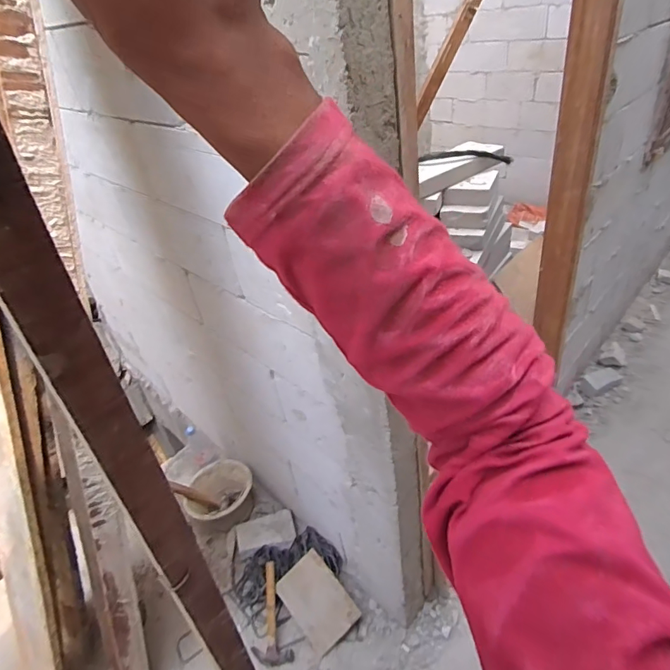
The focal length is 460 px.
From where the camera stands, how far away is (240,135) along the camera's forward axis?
181 mm

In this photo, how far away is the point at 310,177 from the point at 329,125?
0.080 feet

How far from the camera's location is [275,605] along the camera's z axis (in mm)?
1526

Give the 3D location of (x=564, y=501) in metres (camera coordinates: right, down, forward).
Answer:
(0.110, 0.079, 0.223)

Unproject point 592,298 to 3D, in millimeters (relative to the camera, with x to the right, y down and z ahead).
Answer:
(1023, -149, 1780)

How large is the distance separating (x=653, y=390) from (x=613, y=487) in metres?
2.19

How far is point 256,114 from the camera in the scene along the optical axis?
0.17 meters

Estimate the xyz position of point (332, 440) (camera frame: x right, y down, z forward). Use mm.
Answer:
(-3, 259, 1171)

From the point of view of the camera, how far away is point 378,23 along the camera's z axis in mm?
533

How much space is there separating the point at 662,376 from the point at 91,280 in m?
2.68

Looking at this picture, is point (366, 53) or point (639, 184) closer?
point (366, 53)

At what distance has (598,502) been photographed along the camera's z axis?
0.23m

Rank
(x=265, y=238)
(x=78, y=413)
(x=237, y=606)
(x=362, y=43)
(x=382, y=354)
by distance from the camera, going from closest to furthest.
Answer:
(x=265, y=238) → (x=382, y=354) → (x=78, y=413) → (x=362, y=43) → (x=237, y=606)

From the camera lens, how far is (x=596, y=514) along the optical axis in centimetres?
22.3

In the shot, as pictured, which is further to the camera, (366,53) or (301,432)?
(301,432)

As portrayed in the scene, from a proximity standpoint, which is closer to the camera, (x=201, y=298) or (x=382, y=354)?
(x=382, y=354)

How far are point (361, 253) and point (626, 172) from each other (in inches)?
68.88

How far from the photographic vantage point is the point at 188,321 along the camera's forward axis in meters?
1.50

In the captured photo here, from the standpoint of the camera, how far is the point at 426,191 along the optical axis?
184.2 centimetres

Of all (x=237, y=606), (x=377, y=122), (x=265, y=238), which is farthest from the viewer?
(x=237, y=606)

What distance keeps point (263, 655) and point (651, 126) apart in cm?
220.2

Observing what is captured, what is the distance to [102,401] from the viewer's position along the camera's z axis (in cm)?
39.7
